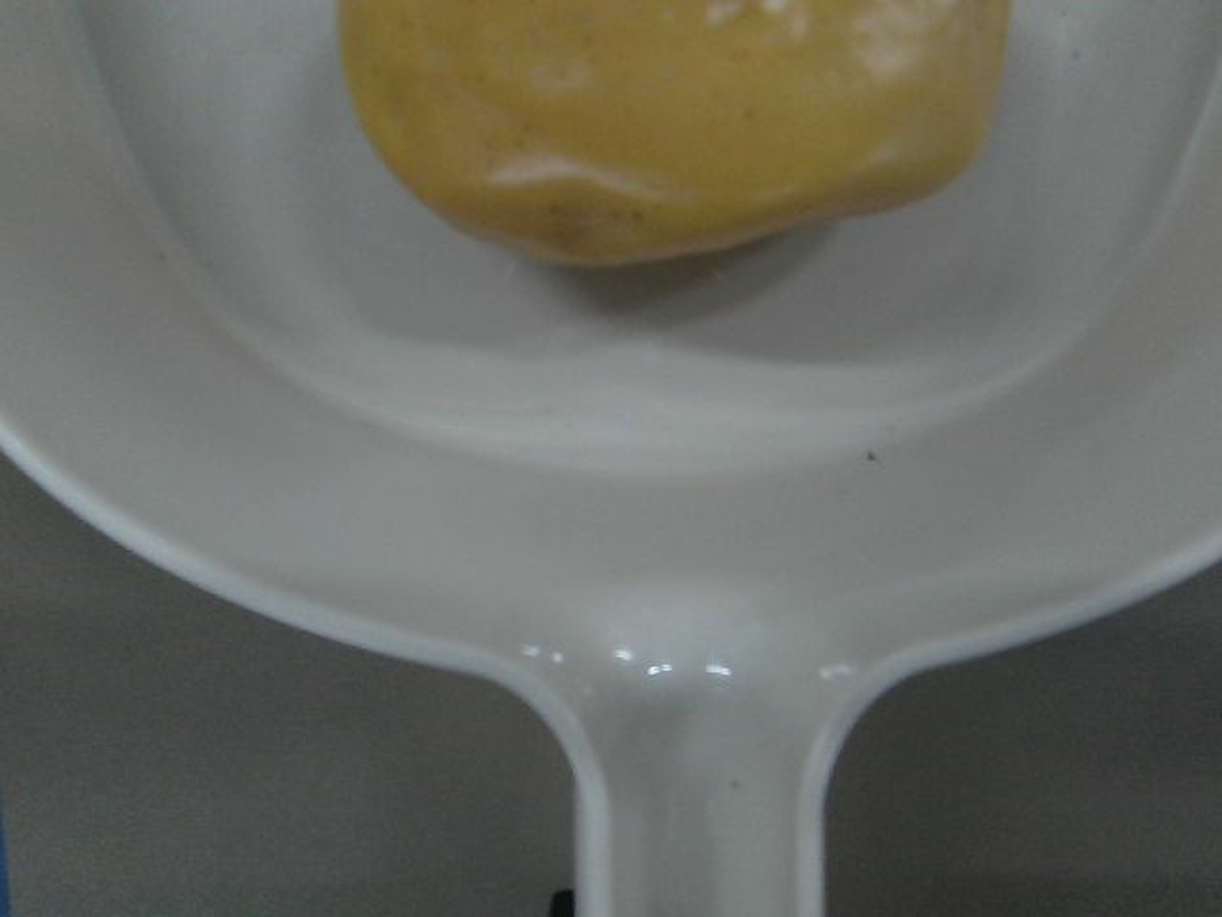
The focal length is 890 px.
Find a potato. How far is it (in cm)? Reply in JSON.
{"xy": [579, 132], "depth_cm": 11.4}
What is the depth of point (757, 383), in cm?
16.8
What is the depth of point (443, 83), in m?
0.113
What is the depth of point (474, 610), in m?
0.127
